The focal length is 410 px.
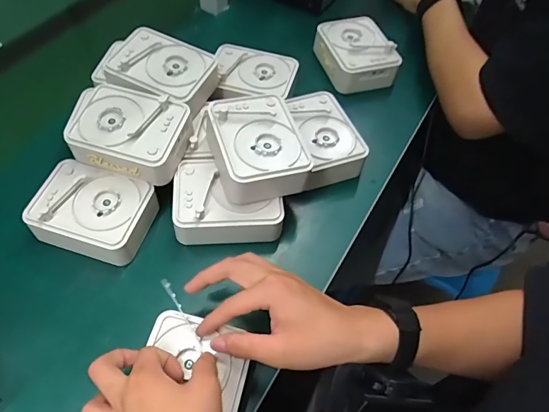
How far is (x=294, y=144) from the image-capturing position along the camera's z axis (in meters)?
0.47

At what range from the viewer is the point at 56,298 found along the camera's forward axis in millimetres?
441

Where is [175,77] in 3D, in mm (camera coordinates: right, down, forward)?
(-124, -161, 510)

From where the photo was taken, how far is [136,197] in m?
0.46

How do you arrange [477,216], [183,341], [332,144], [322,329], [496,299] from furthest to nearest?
1. [477,216]
2. [332,144]
3. [496,299]
4. [183,341]
5. [322,329]

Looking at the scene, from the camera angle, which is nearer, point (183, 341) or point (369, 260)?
point (183, 341)

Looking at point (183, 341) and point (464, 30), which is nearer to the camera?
point (183, 341)

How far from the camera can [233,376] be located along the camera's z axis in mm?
372

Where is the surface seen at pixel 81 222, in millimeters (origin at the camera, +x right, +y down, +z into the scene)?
(-213, 18, 438)

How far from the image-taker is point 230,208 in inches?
18.32

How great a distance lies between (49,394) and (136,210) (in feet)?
0.67

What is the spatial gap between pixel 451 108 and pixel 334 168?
0.663ft

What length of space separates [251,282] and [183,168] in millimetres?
186

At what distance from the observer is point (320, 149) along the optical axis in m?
0.52

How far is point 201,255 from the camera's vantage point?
49.5 cm

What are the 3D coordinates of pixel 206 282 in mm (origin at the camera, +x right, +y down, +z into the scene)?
(-65, 72, 389)

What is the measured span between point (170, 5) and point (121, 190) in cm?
66.4

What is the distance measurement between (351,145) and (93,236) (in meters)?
0.33

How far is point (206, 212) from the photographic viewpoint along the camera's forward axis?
465 millimetres

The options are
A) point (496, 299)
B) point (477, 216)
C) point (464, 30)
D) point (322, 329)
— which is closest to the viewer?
point (322, 329)

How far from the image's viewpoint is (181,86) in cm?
50.1

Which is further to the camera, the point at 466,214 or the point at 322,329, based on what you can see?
the point at 466,214

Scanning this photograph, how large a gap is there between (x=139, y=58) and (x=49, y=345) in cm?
35.1
